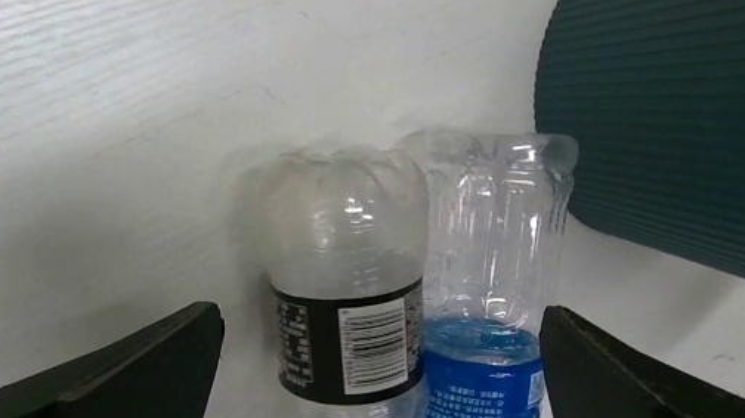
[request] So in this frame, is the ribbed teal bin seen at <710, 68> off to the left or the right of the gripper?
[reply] right
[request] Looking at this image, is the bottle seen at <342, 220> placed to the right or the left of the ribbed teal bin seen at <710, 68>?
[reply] left
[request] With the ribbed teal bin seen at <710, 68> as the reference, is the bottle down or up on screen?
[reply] down
